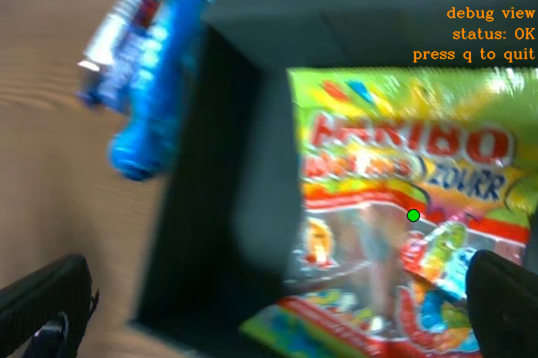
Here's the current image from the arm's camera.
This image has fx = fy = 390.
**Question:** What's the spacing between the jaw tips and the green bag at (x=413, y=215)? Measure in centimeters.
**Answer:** 13.7

